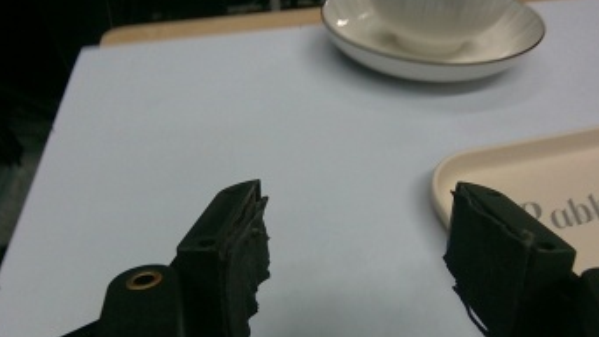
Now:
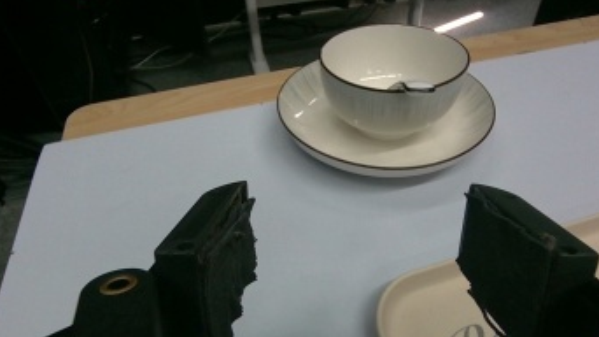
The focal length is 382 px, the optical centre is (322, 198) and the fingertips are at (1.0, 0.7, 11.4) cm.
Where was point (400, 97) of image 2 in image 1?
out of view
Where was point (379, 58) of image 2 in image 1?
out of view
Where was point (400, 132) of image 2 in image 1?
[451, 40]
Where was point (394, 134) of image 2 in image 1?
[445, 43]
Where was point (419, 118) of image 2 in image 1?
[471, 18]
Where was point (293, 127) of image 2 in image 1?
[338, 34]
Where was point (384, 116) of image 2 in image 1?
[436, 14]
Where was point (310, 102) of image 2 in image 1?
[356, 18]
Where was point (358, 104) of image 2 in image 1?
out of view
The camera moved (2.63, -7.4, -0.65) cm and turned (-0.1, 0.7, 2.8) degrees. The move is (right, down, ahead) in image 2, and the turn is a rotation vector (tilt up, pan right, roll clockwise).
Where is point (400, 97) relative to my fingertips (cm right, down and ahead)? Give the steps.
Match in image 1: out of view, so can't triangulate
Depth by eye ~ 25.8 cm
Right of the camera = (x - centre x) * depth / focal length = (400 - 322) * 25.8 / 382 = 5.3 cm
Down from the camera = (y - centre y) * depth / focal length = (97 - 198) * 25.8 / 382 = -6.8 cm
From the fingertips = (right, down, depth) - fingertips = (5.3, -6.8, 25.8) - (1.0, 0.7, 11.4) = (4.3, -7.5, 14.4) cm
If I closed now, would that point be between the fingertips? no
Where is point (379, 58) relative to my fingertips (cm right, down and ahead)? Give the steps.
Match in image 1: out of view, so can't triangulate
Depth by eye ~ 33.9 cm
Right of the camera = (x - centre x) * depth / focal length = (379 - 322) * 33.9 / 382 = 5.1 cm
Down from the camera = (y - centre y) * depth / focal length = (58 - 198) * 33.9 / 382 = -12.4 cm
From the fingertips = (right, down, depth) - fingertips = (5.1, -12.4, 33.9) - (1.0, 0.7, 11.4) = (4.1, -13.1, 22.5) cm
If I closed now, would that point be between the fingertips? no
